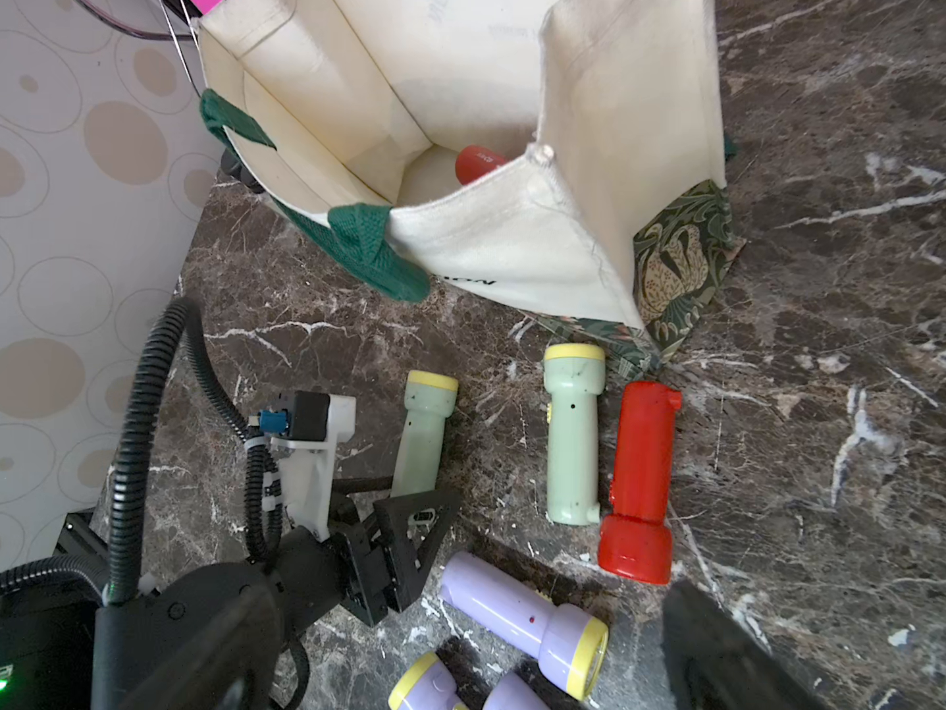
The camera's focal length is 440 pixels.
the lilac flashlight at (560, 635) relative to gripper (centimeters; positive means right and down and forward) = +5.8, +19.1, +12.0
the red flashlight at (635, 548) lateral displacement (centimeters; count right as positive) = +10.3
required lateral move for the pale green flashlight at (573, 361) = right
